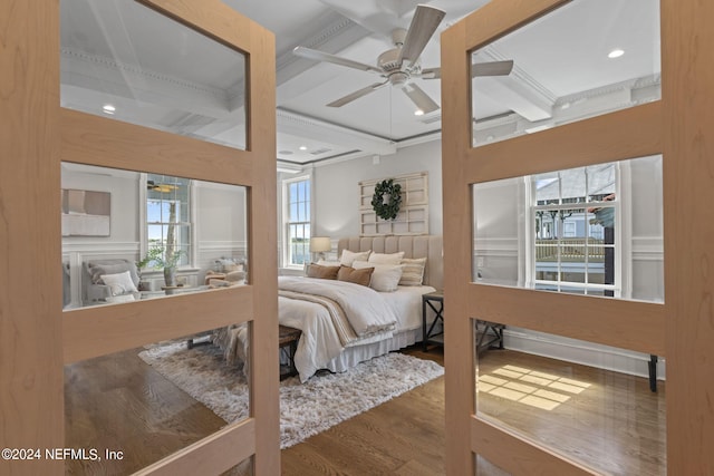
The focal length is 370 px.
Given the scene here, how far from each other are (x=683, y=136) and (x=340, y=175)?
5951mm

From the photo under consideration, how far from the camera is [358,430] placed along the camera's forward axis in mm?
2420

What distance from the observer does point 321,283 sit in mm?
4152

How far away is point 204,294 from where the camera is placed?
40.6 inches

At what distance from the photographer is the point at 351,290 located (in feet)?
12.7

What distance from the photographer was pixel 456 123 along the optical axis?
116 centimetres

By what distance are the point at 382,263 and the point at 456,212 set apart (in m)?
4.04

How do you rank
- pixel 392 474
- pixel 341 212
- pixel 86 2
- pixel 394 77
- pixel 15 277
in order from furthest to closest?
pixel 341 212 → pixel 394 77 → pixel 392 474 → pixel 86 2 → pixel 15 277

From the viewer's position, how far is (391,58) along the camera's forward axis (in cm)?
242

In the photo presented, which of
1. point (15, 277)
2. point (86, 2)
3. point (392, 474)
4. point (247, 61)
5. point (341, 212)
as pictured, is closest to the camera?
point (15, 277)

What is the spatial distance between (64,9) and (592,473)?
1.55 m

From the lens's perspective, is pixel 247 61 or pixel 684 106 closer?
pixel 684 106

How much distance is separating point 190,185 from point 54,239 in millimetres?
367

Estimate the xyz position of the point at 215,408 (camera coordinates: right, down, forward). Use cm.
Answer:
(-42, 51, 109)

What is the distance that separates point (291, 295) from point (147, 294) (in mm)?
2948

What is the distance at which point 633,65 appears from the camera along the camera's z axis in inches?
32.7

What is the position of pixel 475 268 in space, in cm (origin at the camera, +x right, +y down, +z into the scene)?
(37, 9, 115)

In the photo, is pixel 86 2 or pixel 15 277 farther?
pixel 86 2

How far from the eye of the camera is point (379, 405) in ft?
9.13

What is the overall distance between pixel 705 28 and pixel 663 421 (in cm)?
77

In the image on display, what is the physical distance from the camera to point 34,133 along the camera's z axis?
676mm

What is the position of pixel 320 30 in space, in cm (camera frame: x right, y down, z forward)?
(-27, -155, 273)

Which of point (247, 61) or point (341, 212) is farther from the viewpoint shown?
point (341, 212)
